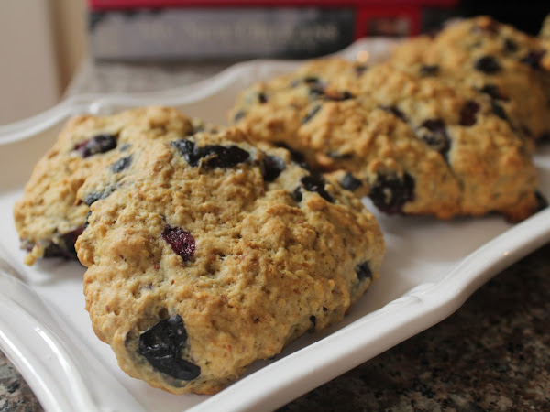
Q1. Identify whichever of the baked blueberry scone at <219, 257> and the golden brown scone at <399, 136> lies farther from the camera. Tell me briefly.
A1. That's the golden brown scone.

Q2. Identify the one closer to the camera: pixel <281, 313> or pixel <434, 113>. Tell me briefly.
A2. That would be pixel <281, 313>.

Q3. Could you work out the distance between the golden brown scone at <399, 136> and the baked blueberry scone at <219, 257>? Tell me briefly.
A3. Roughly 0.087 m in a straight line.

Q4. So how far away from us is pixel <32, 260> in this picture? Tell me briefly.
A4. 0.266 m, roughly.

Q5. How far is pixel <370, 297> away from pixel <32, 260>? Tell me briefly.
A5. approx 0.101 m

Q6. Give an estimate of the distance between pixel <281, 313> and pixel <434, 113>. Tell me briefly.
A6. Roughly 0.105 m.

Q7. From this vantage point, how far off is pixel <370, 297>? Tell me briefly.
A7. 0.262 m.

